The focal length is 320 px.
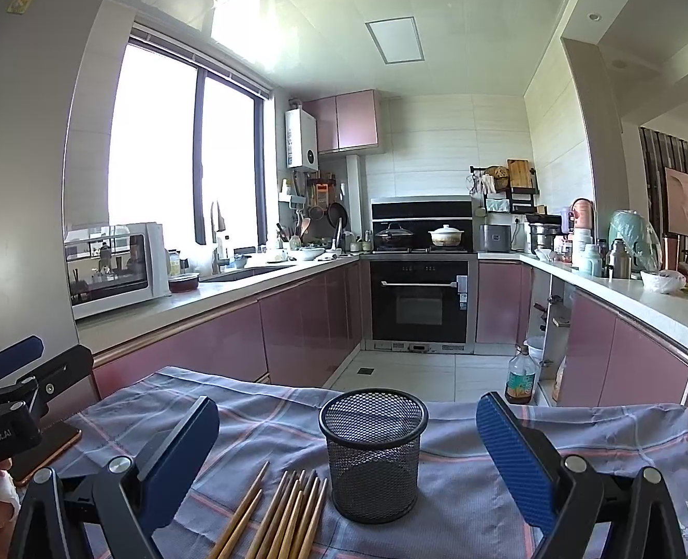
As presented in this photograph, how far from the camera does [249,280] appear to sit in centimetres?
123.0

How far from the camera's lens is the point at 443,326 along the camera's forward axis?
2339 millimetres

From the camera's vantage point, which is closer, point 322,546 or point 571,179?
point 322,546

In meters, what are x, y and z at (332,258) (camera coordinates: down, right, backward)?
(-0.132, -0.074, -1.997)

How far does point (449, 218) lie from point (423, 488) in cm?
255.4

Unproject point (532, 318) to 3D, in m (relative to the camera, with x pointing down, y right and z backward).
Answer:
(0.227, 1.237, -1.818)

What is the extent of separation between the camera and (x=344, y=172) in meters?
2.908

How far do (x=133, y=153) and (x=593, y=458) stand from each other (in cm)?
186.6

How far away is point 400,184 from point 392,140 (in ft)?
1.432

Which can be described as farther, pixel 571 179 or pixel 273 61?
pixel 273 61

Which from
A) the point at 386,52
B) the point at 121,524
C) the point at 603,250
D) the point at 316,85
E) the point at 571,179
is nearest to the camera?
the point at 121,524

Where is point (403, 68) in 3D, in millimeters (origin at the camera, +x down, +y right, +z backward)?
(-1680, 457, -2077)

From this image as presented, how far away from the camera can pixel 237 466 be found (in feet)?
0.960

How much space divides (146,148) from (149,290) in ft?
3.201

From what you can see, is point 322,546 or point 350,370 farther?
point 350,370

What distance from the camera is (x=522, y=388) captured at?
1492mm

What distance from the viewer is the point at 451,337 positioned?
7.630 feet

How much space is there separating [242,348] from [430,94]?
275.0 centimetres

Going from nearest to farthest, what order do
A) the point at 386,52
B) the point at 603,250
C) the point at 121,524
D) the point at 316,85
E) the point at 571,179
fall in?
the point at 121,524
the point at 603,250
the point at 571,179
the point at 386,52
the point at 316,85

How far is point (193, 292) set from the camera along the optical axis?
39.83 inches

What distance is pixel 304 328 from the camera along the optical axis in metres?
1.582

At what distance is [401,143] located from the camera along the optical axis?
108.13 inches

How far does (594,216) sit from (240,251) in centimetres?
228.6
